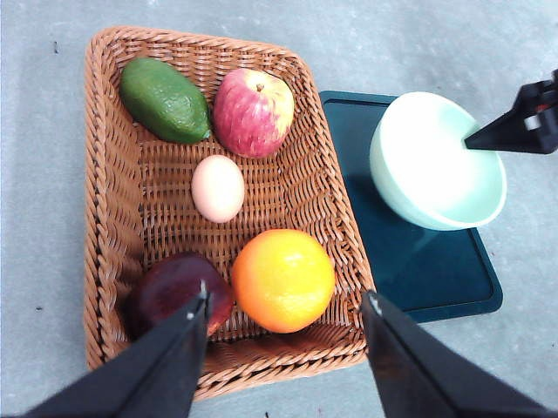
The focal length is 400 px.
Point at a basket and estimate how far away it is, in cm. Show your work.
Pixel: (142, 218)
Edges: (85, 211), (351, 213)
Span in pixels = √((351 − 85)² + (213 − 211)²) = 266 px
Physical span ≈ 19.6 cm
Distance from the camera = focal length × physical span / span in pixels = 400 × 19.6 / 266 = 29.5 cm
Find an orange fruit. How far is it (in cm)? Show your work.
Pixel: (283, 274)
Edges: (248, 243), (320, 316)
Span in pixels = √((320 − 248)² + (316 − 243)²) = 103 px
Physical span ≈ 7.4 cm
Distance from the camera = focal length × physical span / span in pixels = 400 × 7.4 / 103 = 28.7 cm
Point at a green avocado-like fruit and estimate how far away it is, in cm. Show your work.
Pixel: (159, 97)
Edges: (145, 127), (186, 77)
Span in pixels = √((186 − 145)² + (127 − 77)²) = 65 px
Physical span ≈ 5.5 cm
Distance from the camera = focal length × physical span / span in pixels = 400 × 5.5 / 65 = 33.8 cm
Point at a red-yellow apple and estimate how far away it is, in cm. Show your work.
Pixel: (255, 102)
Edges: (234, 153), (268, 74)
Span in pixels = √((268 − 234)² + (153 − 74)²) = 86 px
Physical span ≈ 7.5 cm
Distance from the camera = focal length × physical span / span in pixels = 400 × 7.5 / 86 = 34.9 cm
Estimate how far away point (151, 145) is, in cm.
35.3
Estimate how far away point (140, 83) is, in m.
0.318
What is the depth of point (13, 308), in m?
0.277
